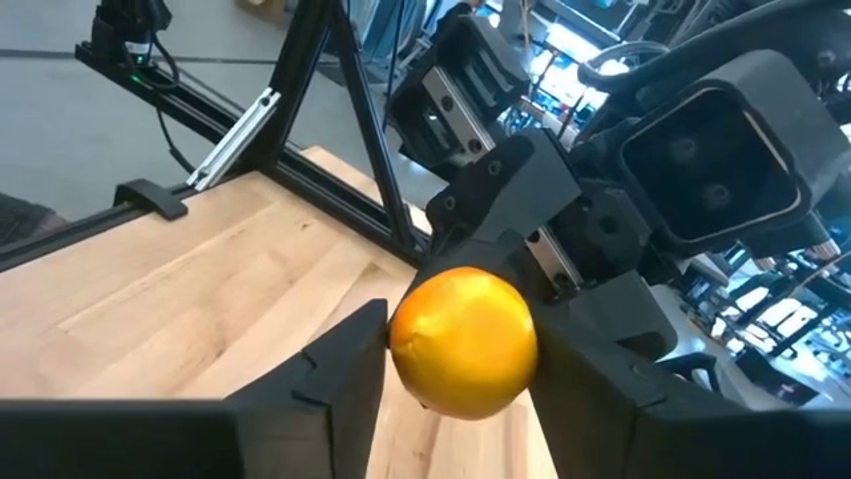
- width of the round orange fruit: 3.2 centimetres.
- the round orange fruit range from camera: 9.1 centimetres.
